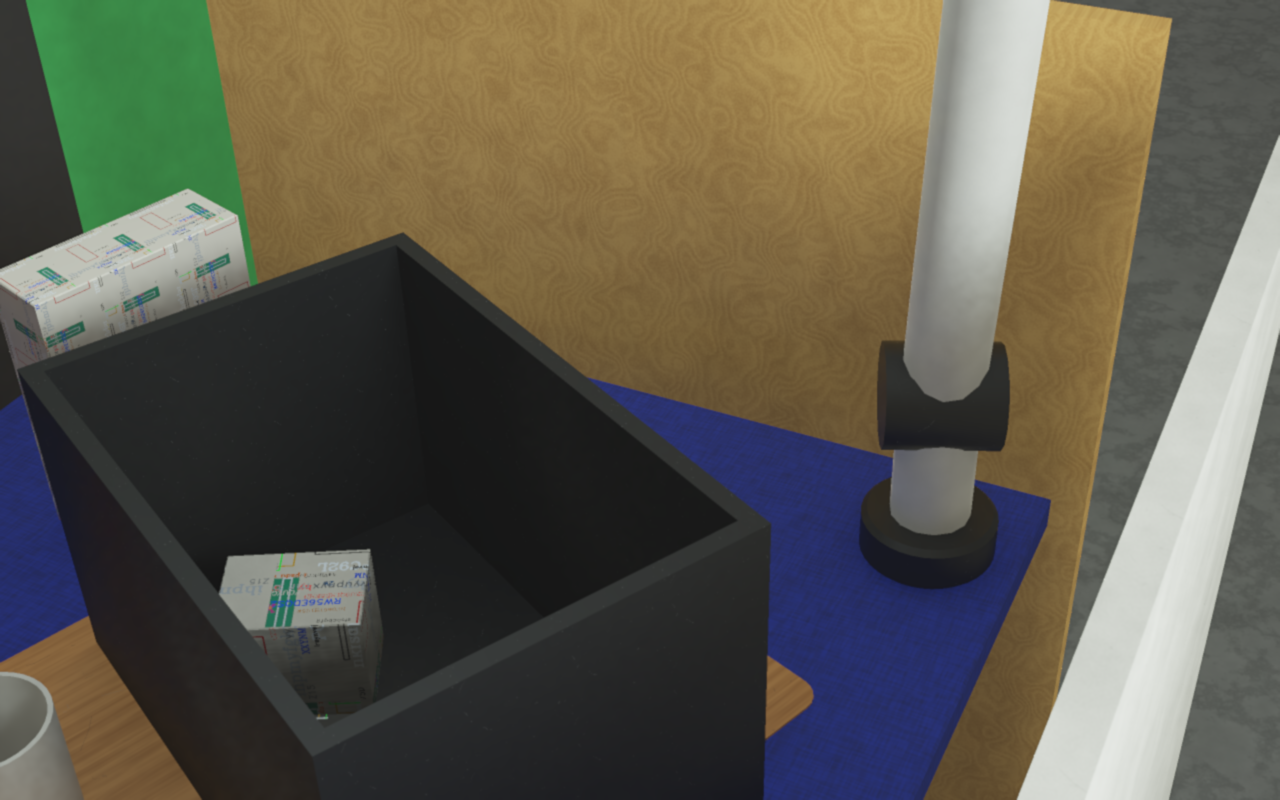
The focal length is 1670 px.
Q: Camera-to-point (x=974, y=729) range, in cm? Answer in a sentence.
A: I'd estimate 151.7 cm.
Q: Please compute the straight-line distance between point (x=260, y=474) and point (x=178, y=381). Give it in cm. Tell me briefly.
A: Around 10.1 cm.
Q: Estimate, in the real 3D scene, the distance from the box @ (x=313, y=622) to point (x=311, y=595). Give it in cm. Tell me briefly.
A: Best guess: 2.5 cm.
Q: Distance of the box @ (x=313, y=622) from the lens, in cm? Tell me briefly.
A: Around 100.6 cm.
